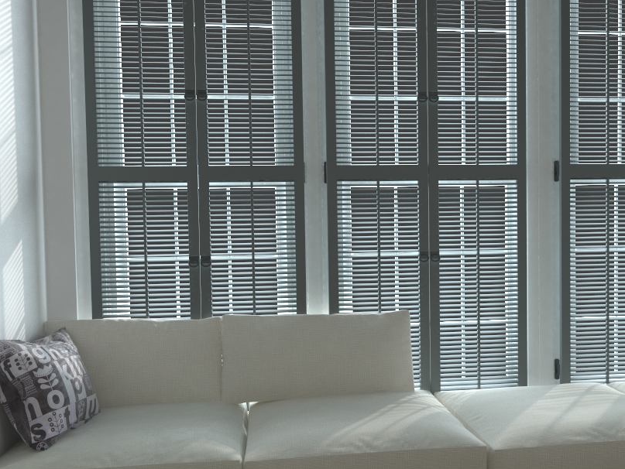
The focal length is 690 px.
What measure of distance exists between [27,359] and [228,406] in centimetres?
76

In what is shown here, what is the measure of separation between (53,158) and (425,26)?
1610 mm

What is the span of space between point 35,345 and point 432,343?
1.55 m

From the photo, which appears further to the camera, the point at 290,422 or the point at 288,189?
the point at 288,189

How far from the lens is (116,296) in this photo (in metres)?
2.81

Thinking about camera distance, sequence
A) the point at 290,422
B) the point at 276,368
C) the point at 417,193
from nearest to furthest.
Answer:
the point at 290,422 → the point at 276,368 → the point at 417,193

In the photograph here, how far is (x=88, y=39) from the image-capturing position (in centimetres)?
278

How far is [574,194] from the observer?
3.05 metres

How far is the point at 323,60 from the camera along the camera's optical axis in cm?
292

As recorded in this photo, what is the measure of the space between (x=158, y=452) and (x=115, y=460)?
13cm

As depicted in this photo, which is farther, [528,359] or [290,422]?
[528,359]

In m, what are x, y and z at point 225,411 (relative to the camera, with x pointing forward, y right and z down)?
(2.57, -0.32, 0.66)

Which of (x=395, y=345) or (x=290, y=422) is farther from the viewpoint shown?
(x=395, y=345)

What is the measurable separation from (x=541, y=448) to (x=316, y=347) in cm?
95

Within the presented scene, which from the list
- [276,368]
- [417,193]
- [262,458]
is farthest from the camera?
[417,193]

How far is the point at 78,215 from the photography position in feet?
9.33

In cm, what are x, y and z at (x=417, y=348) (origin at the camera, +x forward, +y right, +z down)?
(290, 45, 49)

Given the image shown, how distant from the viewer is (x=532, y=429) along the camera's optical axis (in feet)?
7.36

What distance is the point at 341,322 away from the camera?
9.17 ft

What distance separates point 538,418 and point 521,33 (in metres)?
1.61

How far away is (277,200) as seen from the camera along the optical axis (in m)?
2.85

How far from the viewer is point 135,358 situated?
106 inches

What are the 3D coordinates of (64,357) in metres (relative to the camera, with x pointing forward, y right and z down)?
(2.43, -0.86, 0.43)
